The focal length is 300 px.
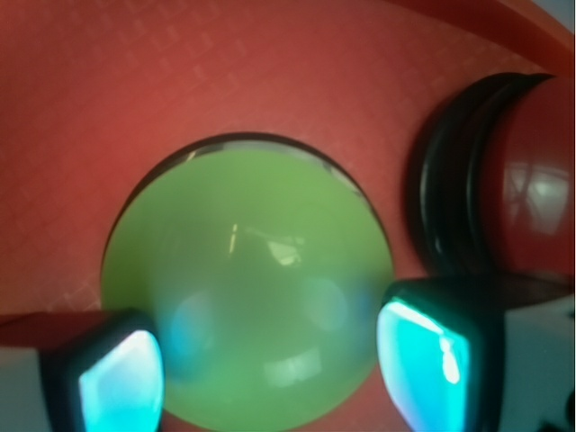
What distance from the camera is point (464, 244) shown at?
82 millimetres

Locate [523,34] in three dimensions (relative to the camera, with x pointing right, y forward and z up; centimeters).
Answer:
(9.3, 9.7, 6.9)

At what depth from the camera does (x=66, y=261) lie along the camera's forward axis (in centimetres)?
9.3

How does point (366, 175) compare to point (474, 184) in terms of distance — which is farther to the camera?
point (366, 175)

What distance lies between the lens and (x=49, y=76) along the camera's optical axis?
0.089m

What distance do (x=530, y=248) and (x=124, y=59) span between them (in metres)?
0.130

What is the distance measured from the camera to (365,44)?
0.320ft

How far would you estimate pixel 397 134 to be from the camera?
0.330 feet

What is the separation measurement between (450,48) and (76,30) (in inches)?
5.05

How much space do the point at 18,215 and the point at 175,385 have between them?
7.7cm

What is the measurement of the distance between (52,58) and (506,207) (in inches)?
5.55

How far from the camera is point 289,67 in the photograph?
96 millimetres

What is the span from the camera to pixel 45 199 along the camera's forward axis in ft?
0.301

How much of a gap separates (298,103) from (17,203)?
98 mm

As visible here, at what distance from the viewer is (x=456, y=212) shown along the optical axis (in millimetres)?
82

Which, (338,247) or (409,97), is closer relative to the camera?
(338,247)

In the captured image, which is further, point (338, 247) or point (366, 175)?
point (366, 175)

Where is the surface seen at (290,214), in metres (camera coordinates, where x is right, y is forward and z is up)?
(0.004, 0.066, 0.001)

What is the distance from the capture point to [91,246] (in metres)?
0.094

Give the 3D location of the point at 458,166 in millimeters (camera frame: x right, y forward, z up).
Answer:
(52, 81, 15)

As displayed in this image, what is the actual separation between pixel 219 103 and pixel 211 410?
0.087m
